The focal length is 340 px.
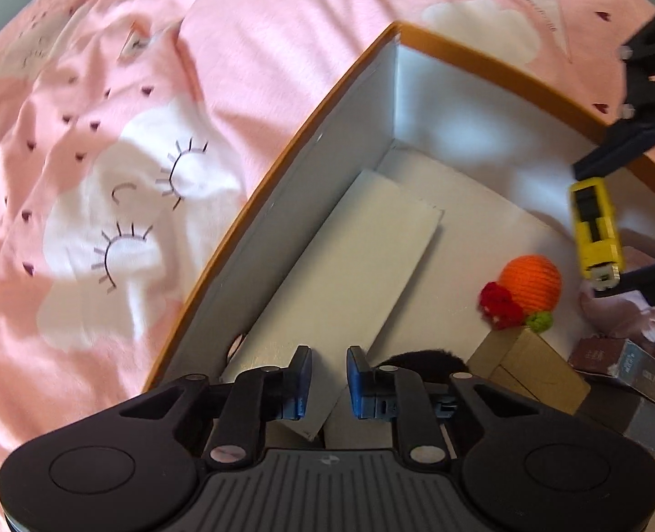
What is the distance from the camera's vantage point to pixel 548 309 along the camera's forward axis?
17.6cm

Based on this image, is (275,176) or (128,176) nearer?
(275,176)

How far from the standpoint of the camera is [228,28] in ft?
0.759

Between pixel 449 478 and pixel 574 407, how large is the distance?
0.147 meters

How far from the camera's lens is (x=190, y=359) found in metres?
0.129

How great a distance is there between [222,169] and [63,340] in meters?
0.176

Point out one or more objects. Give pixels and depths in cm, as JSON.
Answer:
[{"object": "white flat panel", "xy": [351, 271], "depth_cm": 19.2}, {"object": "crocheted orange toy", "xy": [526, 287], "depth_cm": 18.1}]

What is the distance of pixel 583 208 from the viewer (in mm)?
116

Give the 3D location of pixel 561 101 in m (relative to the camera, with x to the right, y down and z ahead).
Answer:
(0.111, -0.079, 0.119)

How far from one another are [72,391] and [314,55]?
300mm

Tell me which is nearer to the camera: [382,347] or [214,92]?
[382,347]

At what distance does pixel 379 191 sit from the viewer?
0.207 m

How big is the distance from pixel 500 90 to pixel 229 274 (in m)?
0.158

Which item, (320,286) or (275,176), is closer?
(275,176)

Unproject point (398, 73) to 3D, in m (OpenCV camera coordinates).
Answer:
(0.041, -0.113, 0.173)

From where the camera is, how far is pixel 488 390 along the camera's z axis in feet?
0.282

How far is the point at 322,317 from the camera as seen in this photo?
18.3 centimetres

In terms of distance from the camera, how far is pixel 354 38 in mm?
218
